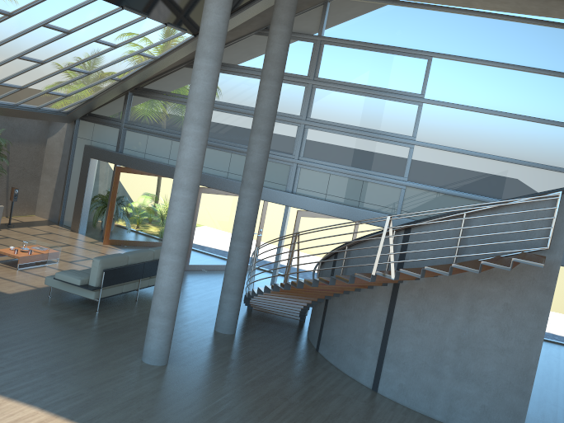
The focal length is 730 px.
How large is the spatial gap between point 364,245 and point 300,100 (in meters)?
5.53

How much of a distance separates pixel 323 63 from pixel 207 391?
852cm

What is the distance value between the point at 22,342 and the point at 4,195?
9.54 meters

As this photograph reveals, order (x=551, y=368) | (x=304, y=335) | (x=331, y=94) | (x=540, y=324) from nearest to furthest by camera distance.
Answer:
(x=540, y=324) < (x=304, y=335) < (x=551, y=368) < (x=331, y=94)

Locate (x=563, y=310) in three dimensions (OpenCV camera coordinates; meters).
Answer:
(8.12, 2.85, 21.23)

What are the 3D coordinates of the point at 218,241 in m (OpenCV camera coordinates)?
(-1.52, 0.71, 17.44)

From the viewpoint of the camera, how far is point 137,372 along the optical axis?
33.0ft

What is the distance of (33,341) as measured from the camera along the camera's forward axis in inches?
412

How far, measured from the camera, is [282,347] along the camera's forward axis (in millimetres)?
12460

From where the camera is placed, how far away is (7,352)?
9.87 meters

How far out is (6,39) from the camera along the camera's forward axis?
13.0 meters

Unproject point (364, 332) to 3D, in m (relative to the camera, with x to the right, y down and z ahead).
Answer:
(1.29, 1.88, 11.40)

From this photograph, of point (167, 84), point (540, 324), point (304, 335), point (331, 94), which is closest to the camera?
point (540, 324)

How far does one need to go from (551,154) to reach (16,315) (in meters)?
10.5

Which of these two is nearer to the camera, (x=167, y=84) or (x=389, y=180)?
(x=389, y=180)

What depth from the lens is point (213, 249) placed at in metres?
17.4

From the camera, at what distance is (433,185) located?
15346mm

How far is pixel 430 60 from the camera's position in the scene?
15187 millimetres

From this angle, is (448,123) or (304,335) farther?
(448,123)

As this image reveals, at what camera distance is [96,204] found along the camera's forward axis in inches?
789

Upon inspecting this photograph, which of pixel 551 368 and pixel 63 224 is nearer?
pixel 551 368

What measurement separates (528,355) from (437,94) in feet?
22.7

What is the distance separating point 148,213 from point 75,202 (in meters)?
1.99
